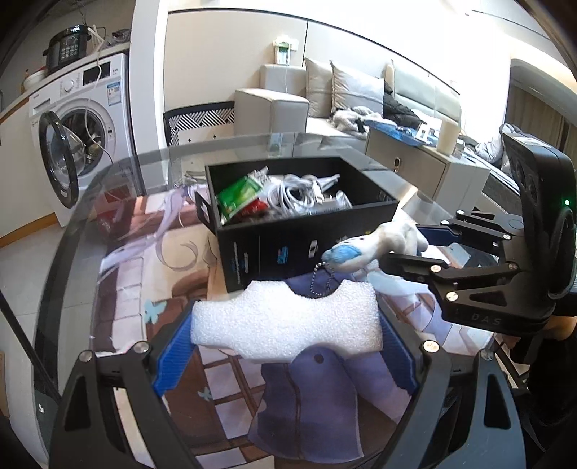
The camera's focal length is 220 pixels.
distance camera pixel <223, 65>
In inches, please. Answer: 44.6 inches from the camera.
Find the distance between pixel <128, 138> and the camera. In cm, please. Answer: Maybe 78.7 centimetres.
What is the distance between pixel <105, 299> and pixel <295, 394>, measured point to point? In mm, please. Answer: Close to 198 millimetres.
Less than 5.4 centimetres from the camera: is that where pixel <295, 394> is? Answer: no
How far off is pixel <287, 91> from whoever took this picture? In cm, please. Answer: Depth: 131.9 centimetres.
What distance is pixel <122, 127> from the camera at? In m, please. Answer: Estimated at 0.721 metres.
